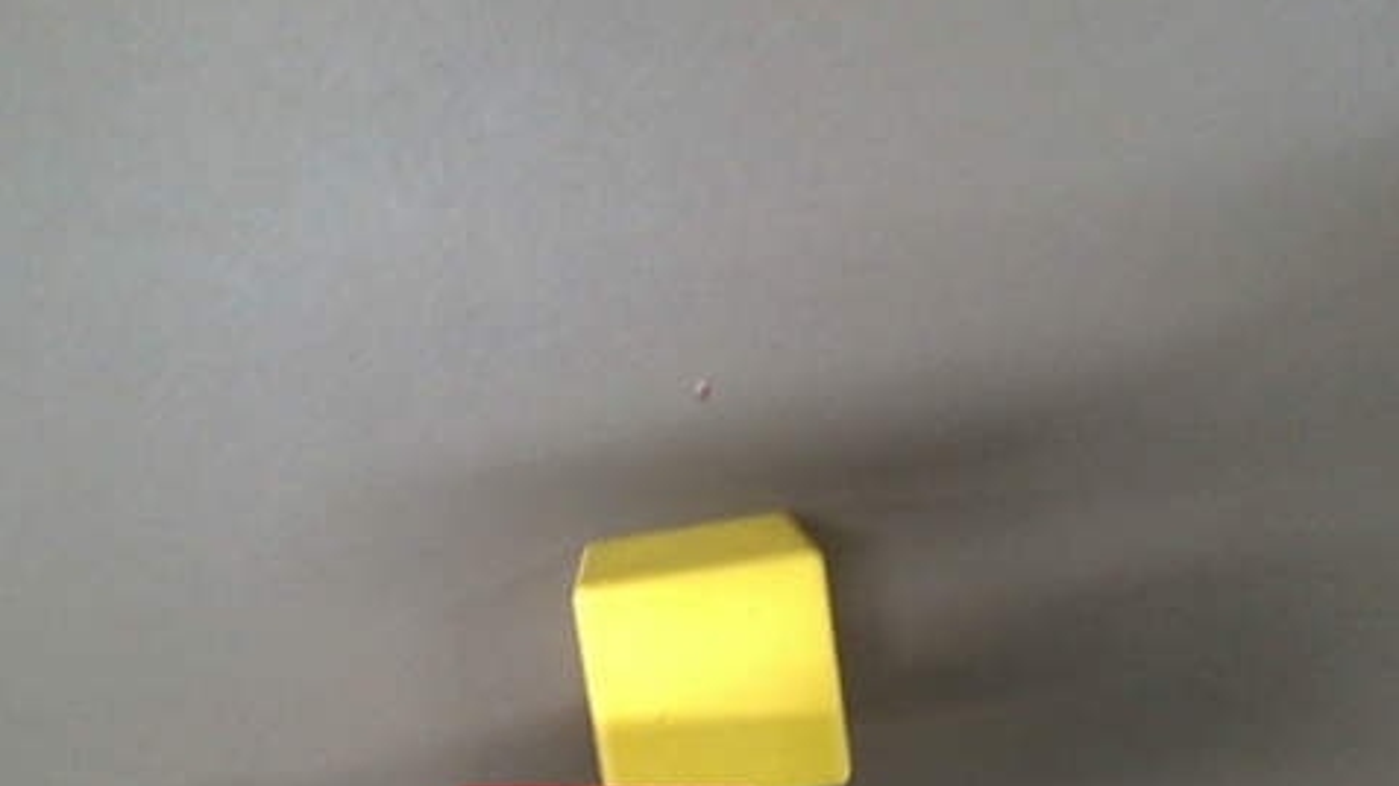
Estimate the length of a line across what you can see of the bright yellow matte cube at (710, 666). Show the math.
Real size ≈ 5.0 cm
Endpoints: (586, 684), (835, 648)
Size in pixels = sqrt((835 - 586)^2 + (684 - 648)^2) = 252 px
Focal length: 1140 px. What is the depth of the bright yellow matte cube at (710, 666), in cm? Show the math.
Depth = focal length * real size / size in pixels = 1140 * 5.0 / 252 = 22.6 cm
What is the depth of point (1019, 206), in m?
0.26
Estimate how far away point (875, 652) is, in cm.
27.7
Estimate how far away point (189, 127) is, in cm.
25.0
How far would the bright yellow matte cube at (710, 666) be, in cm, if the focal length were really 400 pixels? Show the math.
Depth = focal length * real size / size in pixels = 400 * 5.0 / 252 = 7.9 cm
